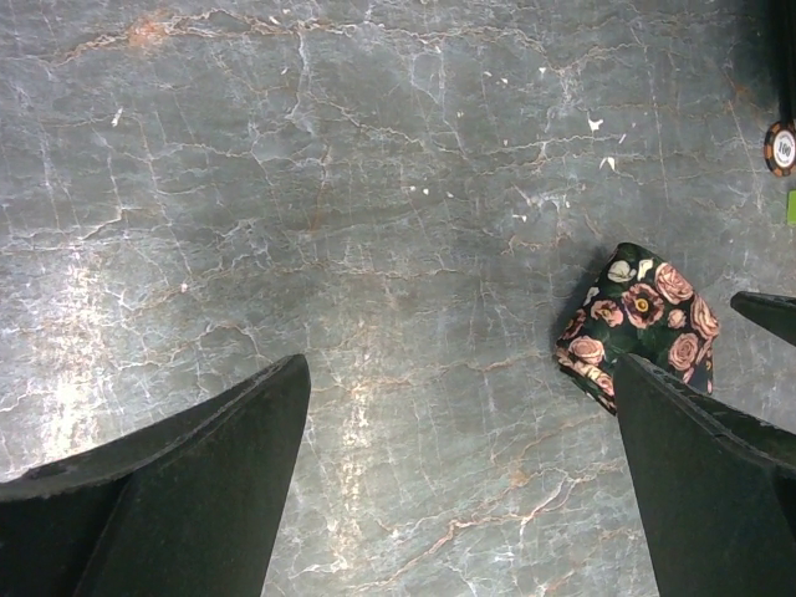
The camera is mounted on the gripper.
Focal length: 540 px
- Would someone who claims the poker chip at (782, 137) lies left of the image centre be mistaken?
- Yes
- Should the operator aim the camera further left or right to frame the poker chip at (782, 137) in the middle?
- Right
